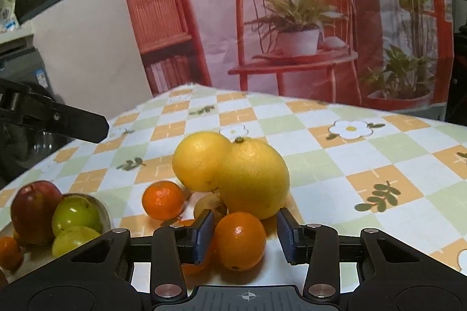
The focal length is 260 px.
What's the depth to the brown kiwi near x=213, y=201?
~20.0 cm
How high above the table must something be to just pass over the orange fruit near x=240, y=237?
~3.0 cm
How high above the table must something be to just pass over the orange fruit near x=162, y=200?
~2.9 cm
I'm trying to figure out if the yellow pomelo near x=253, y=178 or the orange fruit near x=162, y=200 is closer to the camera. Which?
the yellow pomelo
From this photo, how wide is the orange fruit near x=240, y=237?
~3.3 cm
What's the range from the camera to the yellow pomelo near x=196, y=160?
~22.1 cm
